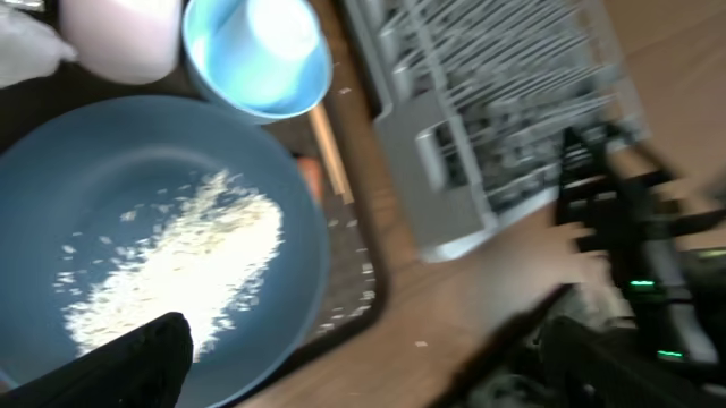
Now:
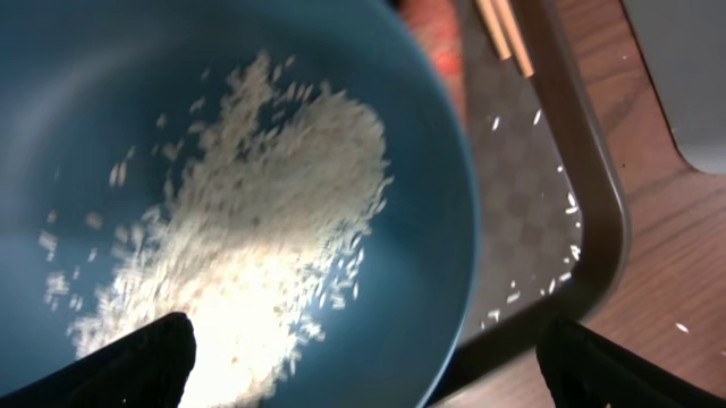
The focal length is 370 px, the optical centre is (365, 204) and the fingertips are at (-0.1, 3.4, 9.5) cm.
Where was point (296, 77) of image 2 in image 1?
[240, 183]
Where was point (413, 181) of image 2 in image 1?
[295, 242]
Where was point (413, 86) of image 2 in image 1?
[301, 198]
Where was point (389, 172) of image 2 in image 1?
[283, 237]
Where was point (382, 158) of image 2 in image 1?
[280, 229]
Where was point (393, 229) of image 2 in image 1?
[280, 267]
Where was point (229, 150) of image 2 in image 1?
[197, 213]
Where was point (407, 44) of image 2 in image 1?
[304, 179]
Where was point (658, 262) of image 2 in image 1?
[408, 308]
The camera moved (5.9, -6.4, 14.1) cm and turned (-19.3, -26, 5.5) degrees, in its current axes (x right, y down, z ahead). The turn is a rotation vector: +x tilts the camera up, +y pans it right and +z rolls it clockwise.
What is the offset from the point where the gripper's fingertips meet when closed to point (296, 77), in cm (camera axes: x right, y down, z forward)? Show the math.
Match in image 1: (240, 183)
Lens distortion: small
With the camera's turn undone = (240, 183) rotated by (19.3, 26, -5.5) degrees = (403, 57)
Disparity in x = 403 - 296 = 107 px
Pixels from centre = 403 - 365 = 38 px
Depth = (focal length · move right - pixels from centre · move ahead) / disparity = (370 · 5.9 - 38 · 14.1) / 107 = (2183 - 535.8) / 107 = 1647.2 / 107 = 15.4 cm
Right of the camera = (x - centre x) · depth / focal length = (296 - 365) · 15.4 / 370 = -2.9 cm
Down from the camera = (y - centre y) · depth / focal length = (77 - 204) · 15.4 / 370 = -5.3 cm
Offset = (right, down, depth) - fingertips = (-2.9, -5.3, 15.4) - (-0.1, 3.4, 9.5) = (-2.8, -8.7, 5.9) cm
Between the fingers? no
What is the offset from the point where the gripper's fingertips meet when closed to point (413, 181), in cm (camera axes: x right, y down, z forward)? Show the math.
Match in image 1: (295, 242)
Lens distortion: small
With the camera's turn undone = (295, 242) rotated by (19.3, 26, -5.5) degrees = (466, 111)
Disparity in y = 111 - 181 = -70 px
Pixels from centre = 111 - 204 = -93 px
Depth = (focal length · move down - pixels from centre · move ahead) / disparity = (370 · (-6.4) - (-93) · 14.1) / (-70) = (-2368 - (-1311.3)) / (-70) = -1056.7 / (-70) = 15.1 cm
Right of the camera = (x - centre x) · depth / focal length = (413 - 365) · 15.1 / 370 = 2.0 cm
Down from the camera = (y - centre y) · depth / focal length = (181 - 204) · 15.1 / 370 = -0.9 cm
Offset = (right, down, depth) - fingertips = (2.0, -0.9, 15.1) - (-0.1, 3.4, 9.5) = (2.1, -4.3, 5.6) cm
Between the fingers? no
